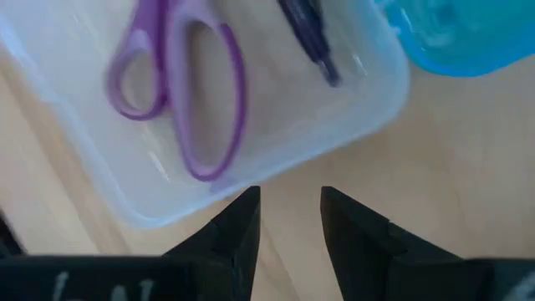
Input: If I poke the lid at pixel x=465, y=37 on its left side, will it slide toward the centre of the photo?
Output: No.
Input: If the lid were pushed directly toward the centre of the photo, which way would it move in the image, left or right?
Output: Left.
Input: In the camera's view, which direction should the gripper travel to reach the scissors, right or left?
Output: Left.
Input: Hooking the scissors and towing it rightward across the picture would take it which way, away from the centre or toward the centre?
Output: Toward the centre.
